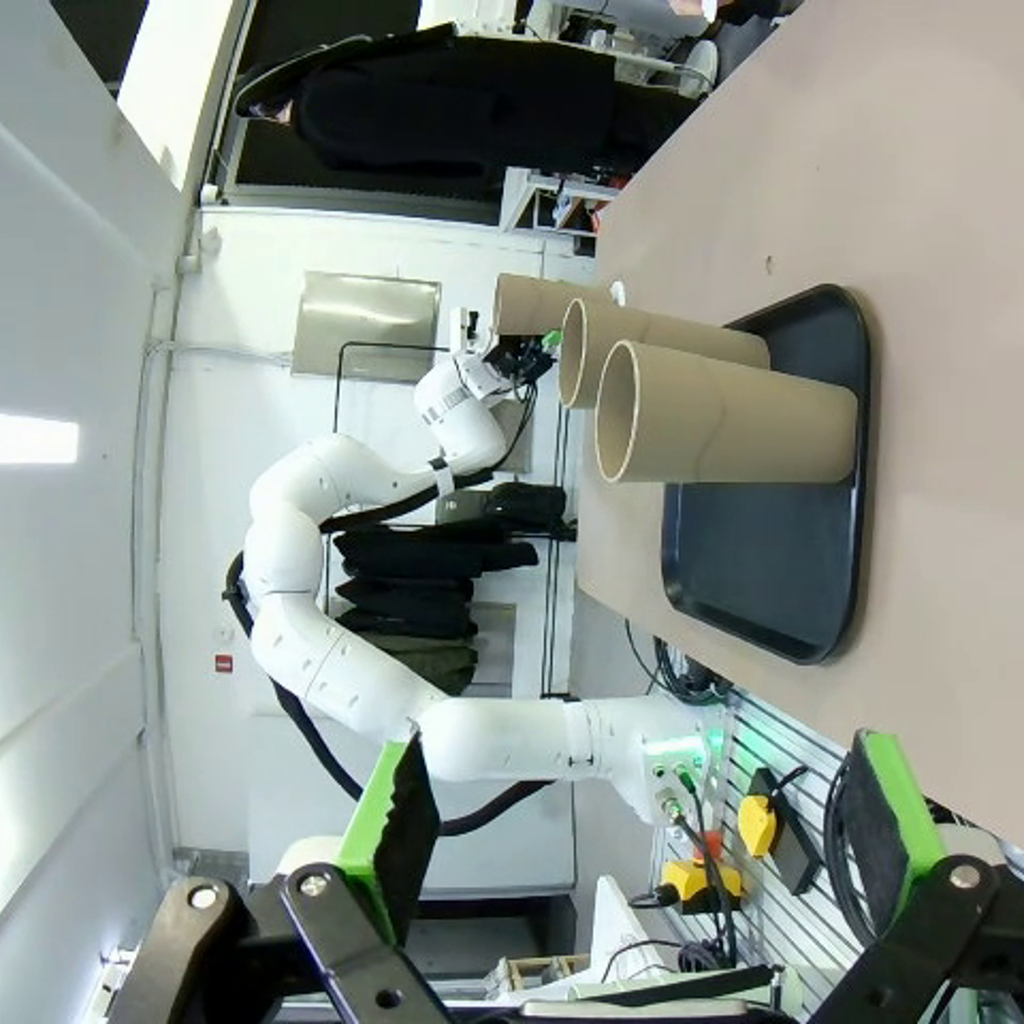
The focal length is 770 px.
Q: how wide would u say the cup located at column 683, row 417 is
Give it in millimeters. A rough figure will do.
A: Approximately 71 mm.
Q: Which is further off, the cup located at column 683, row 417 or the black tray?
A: the black tray
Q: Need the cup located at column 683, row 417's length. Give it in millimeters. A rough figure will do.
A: I'd put the cup located at column 683, row 417 at 170 mm.
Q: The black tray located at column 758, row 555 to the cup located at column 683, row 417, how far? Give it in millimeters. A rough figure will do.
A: Estimated: 216 mm.
